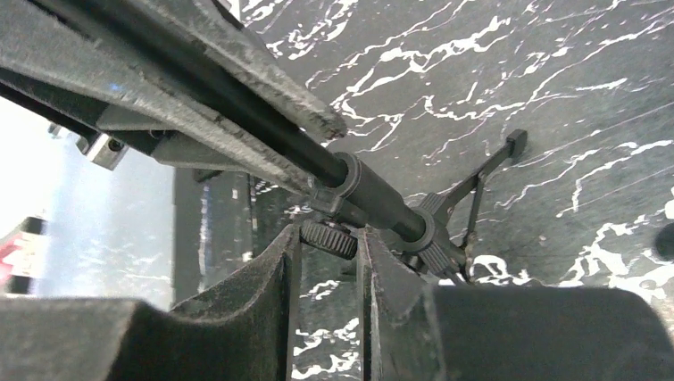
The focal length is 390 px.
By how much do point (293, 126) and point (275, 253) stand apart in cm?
3.6

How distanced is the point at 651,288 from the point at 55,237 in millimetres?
796

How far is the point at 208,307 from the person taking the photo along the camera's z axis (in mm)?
71

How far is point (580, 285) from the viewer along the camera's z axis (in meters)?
0.220

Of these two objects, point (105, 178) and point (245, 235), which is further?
point (105, 178)

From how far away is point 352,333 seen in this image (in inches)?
11.53

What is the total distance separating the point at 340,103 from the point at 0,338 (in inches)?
14.27

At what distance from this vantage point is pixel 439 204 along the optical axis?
185 mm

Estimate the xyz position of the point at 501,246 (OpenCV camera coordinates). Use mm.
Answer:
(109, 37, 252)

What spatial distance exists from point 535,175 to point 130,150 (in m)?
0.579

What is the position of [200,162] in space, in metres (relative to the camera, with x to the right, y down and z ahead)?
(-0.046, -0.009, 0.131)

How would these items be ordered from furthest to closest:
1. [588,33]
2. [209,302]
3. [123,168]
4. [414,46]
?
1. [123,168]
2. [414,46]
3. [588,33]
4. [209,302]

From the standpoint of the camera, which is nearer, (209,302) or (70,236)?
(209,302)

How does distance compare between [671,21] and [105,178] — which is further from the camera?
[105,178]

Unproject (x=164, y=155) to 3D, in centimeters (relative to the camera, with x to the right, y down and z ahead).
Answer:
(-6.2, -1.3, 14.2)

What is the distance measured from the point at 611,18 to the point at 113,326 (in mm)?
333

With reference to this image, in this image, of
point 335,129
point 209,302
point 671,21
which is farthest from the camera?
point 671,21

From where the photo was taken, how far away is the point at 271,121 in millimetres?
101

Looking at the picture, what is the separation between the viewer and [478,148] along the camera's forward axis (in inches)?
11.17

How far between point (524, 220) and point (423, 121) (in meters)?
0.116

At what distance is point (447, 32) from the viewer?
1.095ft

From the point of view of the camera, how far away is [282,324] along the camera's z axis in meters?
0.100

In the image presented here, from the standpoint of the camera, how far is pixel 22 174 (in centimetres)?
80.6
